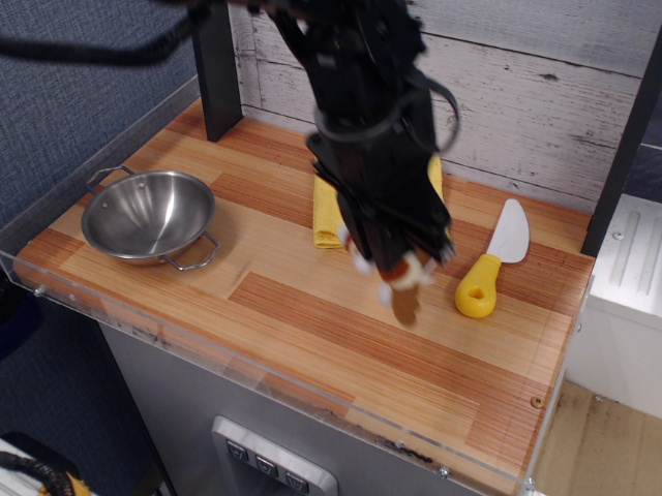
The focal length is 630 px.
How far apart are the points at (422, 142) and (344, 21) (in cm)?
9.6
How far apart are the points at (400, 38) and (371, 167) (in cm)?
6.1
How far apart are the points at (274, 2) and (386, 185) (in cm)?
12.8
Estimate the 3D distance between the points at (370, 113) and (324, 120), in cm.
2.4
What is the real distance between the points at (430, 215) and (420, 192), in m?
0.016
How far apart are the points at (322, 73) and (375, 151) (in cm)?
4.5
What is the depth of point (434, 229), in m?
0.290
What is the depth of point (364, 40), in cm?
23.7
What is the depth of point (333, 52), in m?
0.255
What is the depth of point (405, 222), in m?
0.318
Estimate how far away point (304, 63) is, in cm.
26.3
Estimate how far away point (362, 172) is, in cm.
29.7
